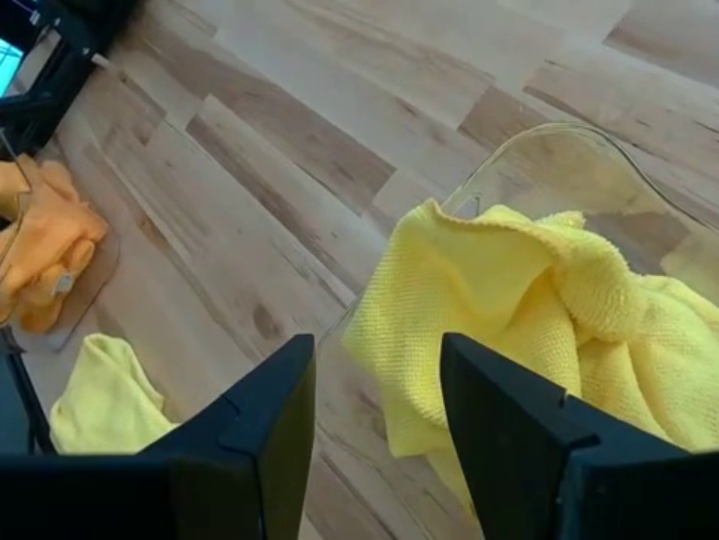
The lateral correction needed for the lemon-yellow towel at (554, 324) is to the right.
